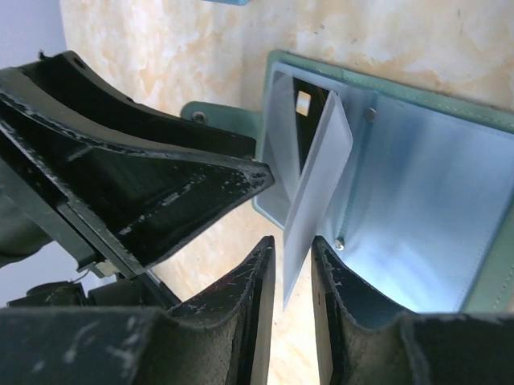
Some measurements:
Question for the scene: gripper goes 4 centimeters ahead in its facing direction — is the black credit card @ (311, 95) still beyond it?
yes
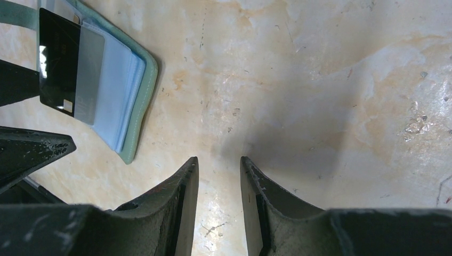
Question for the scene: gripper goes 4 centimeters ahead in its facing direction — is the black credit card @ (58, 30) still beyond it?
yes
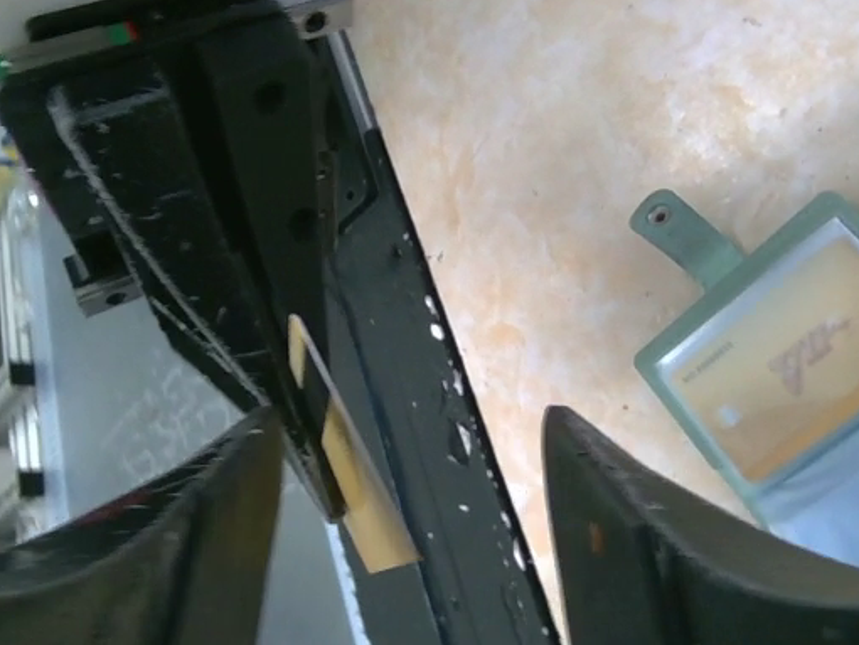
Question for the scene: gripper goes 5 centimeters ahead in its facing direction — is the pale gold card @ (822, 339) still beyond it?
yes
